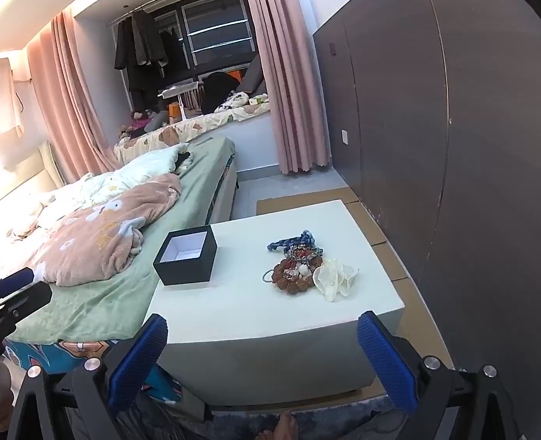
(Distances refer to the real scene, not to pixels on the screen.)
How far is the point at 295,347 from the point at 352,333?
0.306 ft

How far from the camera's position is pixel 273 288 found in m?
0.409

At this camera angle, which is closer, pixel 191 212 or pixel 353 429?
pixel 353 429

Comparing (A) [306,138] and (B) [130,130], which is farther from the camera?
(B) [130,130]

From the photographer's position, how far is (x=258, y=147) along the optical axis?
6.713 feet

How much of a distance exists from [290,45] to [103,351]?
2011 mm

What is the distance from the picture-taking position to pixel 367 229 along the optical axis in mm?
1234

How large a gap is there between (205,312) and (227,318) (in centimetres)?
4.5

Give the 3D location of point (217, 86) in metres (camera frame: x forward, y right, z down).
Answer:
(2.085, -0.504, -1.340)

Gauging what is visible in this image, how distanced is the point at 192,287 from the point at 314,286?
0.235 m

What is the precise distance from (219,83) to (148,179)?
5.203 ft

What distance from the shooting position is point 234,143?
1.984 metres

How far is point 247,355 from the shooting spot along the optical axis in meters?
0.347

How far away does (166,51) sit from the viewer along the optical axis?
2.250 m

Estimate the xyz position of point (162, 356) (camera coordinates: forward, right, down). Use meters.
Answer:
(0.353, -0.195, 0.243)

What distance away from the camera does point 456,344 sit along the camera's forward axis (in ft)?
1.729

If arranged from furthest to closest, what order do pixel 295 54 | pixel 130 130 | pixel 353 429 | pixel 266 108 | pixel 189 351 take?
pixel 130 130, pixel 266 108, pixel 295 54, pixel 353 429, pixel 189 351

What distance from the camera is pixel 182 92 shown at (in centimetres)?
184.0

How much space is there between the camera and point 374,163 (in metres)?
1.157

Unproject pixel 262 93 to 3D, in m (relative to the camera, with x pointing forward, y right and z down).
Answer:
(1.893, -0.056, -1.109)

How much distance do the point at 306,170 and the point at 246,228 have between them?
4.896 ft

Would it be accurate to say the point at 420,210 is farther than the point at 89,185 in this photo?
No

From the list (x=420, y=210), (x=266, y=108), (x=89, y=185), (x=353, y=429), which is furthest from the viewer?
(x=266, y=108)
